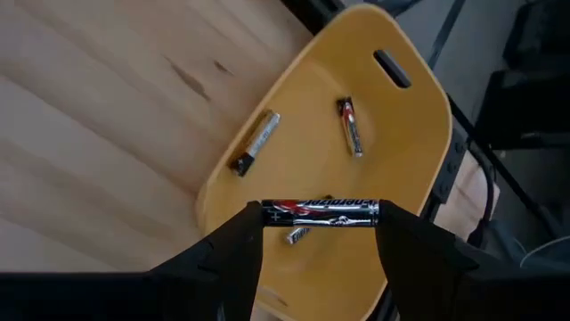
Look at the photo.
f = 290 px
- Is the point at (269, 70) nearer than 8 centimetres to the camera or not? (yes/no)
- No
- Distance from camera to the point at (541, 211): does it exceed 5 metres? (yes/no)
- No
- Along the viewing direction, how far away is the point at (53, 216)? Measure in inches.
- Approximately 5 inches
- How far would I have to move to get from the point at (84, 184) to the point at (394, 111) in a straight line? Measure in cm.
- Approximately 18 centimetres
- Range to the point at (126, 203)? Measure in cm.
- Approximately 15 centimetres
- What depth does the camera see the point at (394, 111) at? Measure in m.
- Approximately 0.19 metres
